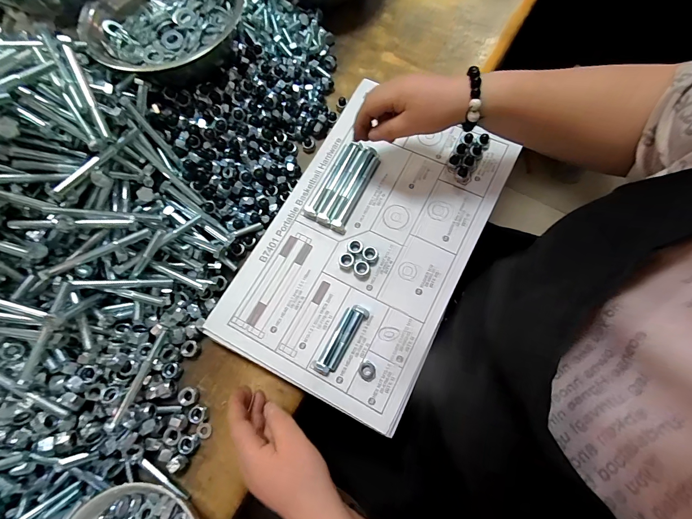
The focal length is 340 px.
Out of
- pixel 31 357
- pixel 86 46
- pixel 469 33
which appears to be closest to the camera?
pixel 31 357

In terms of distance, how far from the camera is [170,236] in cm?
38.4

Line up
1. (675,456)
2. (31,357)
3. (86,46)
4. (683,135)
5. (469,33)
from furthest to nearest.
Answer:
(469,33) > (86,46) > (31,357) > (683,135) > (675,456)

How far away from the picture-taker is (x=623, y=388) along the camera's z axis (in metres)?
0.15

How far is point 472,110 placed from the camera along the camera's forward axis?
309 mm

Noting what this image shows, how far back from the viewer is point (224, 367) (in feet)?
1.24

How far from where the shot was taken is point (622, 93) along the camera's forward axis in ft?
0.95

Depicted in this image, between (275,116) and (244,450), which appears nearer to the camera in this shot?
(244,450)

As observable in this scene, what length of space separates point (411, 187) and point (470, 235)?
0.09 m

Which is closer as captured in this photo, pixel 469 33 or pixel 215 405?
pixel 215 405

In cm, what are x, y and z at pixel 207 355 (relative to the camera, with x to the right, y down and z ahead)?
(-15.8, 10.9, 38.6)

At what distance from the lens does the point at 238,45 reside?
0.45 metres

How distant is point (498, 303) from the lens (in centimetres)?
23.8

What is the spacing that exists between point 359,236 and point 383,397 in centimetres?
17.7

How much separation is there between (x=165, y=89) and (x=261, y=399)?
14.60 inches

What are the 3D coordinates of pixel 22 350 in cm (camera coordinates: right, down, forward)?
(-32.8, 9.2, 34.3)

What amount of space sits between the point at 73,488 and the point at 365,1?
716mm

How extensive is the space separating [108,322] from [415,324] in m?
0.33

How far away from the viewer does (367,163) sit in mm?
421

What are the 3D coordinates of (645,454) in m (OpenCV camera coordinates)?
(0.117, 0.076, 0.132)

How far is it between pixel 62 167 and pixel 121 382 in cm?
22.7

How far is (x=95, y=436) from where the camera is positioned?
33.7 centimetres

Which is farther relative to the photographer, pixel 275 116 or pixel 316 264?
pixel 275 116
